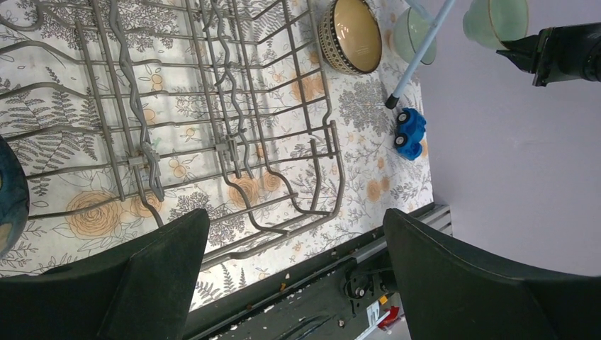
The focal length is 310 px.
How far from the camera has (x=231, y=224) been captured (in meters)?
0.338

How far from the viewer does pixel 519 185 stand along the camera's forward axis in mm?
635

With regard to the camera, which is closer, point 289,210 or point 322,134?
point 289,210

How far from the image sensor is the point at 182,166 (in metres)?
0.304

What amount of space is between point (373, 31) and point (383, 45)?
13.5 cm

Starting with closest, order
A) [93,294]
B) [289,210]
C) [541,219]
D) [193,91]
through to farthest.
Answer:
[93,294] → [193,91] → [289,210] → [541,219]

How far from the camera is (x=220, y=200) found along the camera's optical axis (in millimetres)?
331

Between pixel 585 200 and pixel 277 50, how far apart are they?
62.5 centimetres

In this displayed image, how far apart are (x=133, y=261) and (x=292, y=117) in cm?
34.3

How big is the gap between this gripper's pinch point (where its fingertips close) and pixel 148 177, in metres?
0.194

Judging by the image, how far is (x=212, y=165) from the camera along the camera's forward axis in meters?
0.327

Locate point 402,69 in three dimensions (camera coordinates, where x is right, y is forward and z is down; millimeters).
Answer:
(209, 628, -216)

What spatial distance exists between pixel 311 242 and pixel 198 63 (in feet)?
0.867

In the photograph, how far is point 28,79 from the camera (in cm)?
22.8

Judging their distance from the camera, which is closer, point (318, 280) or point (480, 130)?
point (318, 280)

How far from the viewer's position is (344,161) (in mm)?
481

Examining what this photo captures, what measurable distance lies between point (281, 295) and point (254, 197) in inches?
5.18

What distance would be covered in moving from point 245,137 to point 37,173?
0.191 m

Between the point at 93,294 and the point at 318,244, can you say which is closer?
the point at 93,294

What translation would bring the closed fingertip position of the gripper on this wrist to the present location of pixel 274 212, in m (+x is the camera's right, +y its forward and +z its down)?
(-0.032, 0.230, 0.030)

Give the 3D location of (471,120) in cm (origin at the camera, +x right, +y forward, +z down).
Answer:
(38.0, 67.8, -11.8)

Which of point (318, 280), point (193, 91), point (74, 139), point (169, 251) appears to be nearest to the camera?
point (169, 251)

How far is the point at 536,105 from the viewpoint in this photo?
1.934 ft

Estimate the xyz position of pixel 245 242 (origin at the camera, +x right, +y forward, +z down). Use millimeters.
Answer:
(-64, 343, 78)

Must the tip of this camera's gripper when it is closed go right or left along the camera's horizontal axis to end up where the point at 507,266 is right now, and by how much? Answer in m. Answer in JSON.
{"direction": "right", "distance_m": 0.054}

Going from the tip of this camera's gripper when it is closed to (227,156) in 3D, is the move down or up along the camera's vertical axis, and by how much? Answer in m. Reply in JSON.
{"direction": "up", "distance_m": 0.037}

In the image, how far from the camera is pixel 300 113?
420 mm
